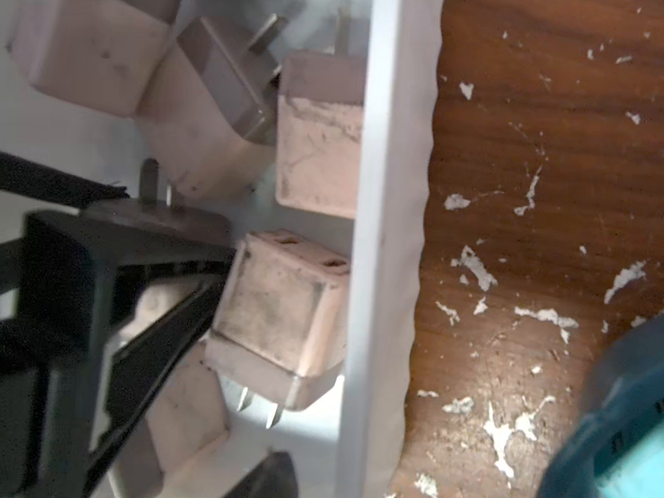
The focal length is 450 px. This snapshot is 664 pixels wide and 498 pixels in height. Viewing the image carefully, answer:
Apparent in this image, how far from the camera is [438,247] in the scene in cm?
15.8

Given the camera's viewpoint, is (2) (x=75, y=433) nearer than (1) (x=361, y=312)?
No

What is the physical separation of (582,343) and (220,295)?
0.415 ft

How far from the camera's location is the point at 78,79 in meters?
0.17

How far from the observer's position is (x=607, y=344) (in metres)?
0.13

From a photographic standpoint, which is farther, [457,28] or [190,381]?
[190,381]

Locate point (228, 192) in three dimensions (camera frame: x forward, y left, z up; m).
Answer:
(0.182, 0.035, 0.020)

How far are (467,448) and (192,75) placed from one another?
155 millimetres

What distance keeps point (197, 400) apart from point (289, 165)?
0.10 m

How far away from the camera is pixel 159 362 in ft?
0.53

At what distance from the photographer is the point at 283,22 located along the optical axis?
17.0cm

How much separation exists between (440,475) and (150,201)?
0.15m

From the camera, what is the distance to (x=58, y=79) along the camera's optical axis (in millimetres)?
164

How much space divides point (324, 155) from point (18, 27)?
0.10 metres

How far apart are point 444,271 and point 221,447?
116 millimetres

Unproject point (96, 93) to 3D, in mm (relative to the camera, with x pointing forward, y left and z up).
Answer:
(171, 73, 48)

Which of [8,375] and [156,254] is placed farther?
[156,254]

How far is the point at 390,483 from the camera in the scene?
178 mm

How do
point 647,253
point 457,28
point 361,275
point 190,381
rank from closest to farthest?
1. point 361,275
2. point 647,253
3. point 457,28
4. point 190,381

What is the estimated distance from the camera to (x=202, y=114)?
165mm

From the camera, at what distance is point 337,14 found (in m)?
0.16

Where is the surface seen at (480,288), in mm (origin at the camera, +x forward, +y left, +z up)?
(152, -53, -13)

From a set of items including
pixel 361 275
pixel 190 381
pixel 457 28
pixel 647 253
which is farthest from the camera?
pixel 190 381
